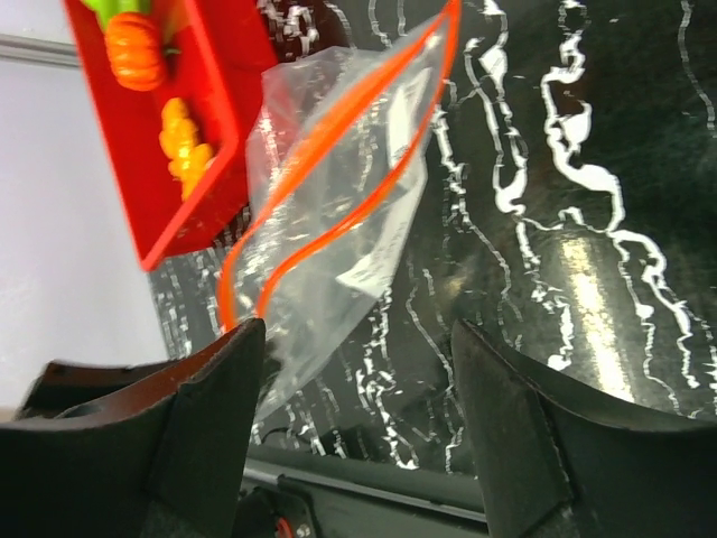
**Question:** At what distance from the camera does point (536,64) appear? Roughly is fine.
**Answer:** 231 millimetres from the camera.

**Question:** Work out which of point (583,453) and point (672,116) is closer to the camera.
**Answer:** Point (583,453), I think.

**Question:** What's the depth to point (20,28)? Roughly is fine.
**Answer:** Roughly 702 millimetres from the viewpoint.

